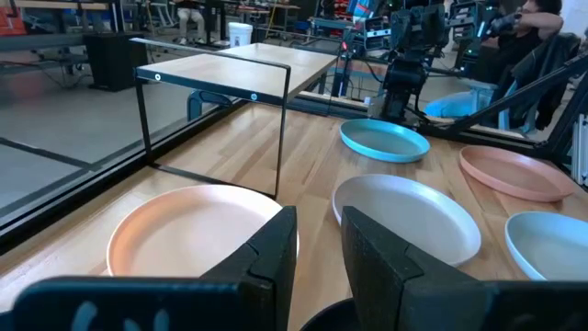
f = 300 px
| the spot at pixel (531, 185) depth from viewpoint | 0.55 m |
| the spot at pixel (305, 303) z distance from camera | 0.28 m |
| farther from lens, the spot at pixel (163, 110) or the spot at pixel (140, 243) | the spot at pixel (163, 110) |
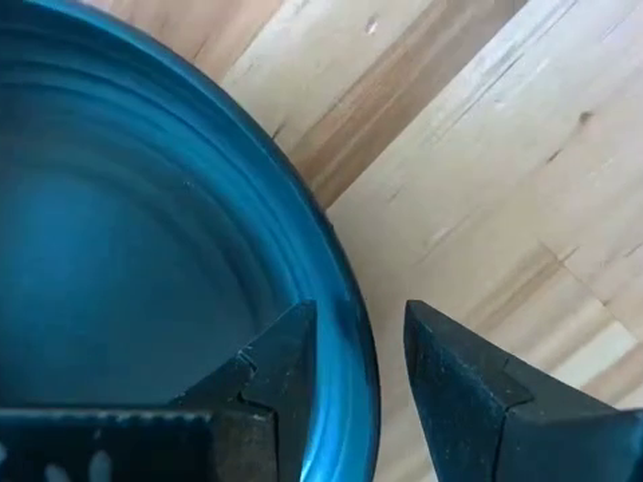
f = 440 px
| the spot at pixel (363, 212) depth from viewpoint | 0.12 m |
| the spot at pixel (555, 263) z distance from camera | 0.12 m |
